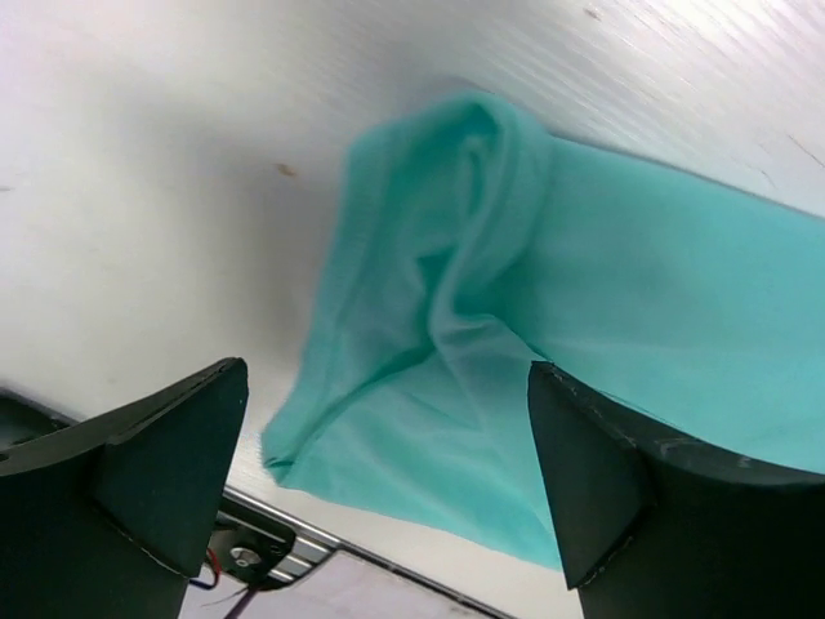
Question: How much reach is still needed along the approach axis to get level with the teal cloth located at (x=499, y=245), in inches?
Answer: ~1.8 inches

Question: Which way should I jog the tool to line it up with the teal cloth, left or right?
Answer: Right

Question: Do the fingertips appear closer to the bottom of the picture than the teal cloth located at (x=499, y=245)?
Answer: Yes

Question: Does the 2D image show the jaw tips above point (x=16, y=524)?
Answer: Yes

